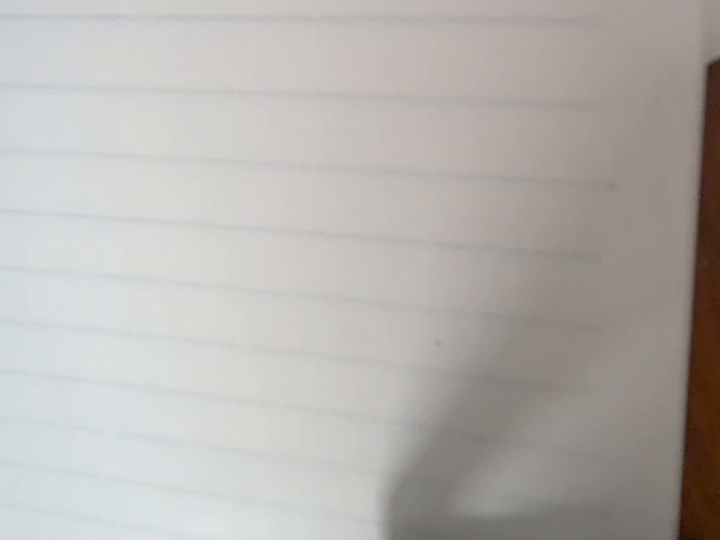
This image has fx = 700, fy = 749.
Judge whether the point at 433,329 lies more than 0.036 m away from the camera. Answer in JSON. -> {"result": true}
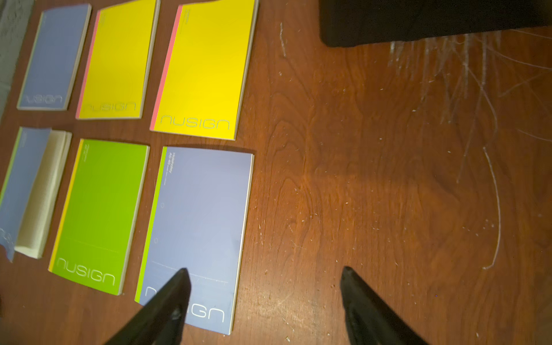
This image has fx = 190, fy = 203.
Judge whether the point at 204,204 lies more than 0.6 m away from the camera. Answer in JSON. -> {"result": false}
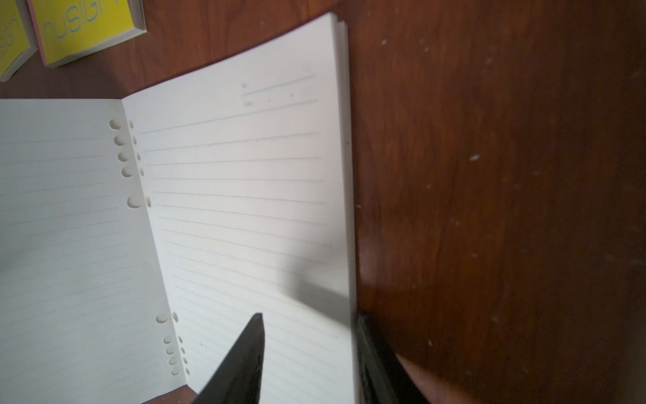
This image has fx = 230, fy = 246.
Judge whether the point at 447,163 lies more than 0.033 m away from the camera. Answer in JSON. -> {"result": true}
